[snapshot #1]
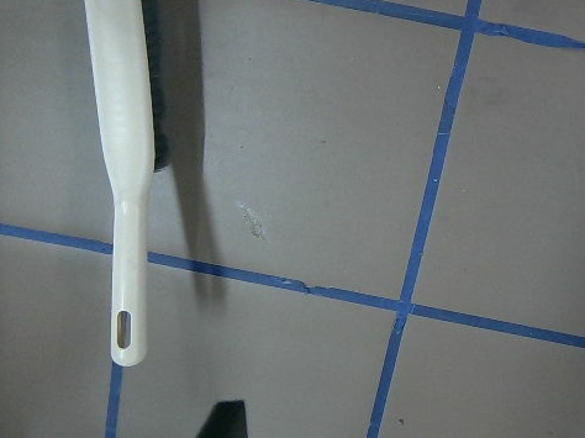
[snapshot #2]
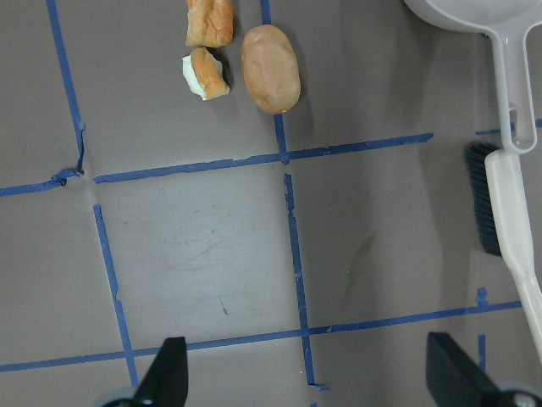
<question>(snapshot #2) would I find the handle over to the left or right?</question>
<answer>Right.</answer>
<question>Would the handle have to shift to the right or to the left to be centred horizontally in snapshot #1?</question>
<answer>Right.</answer>
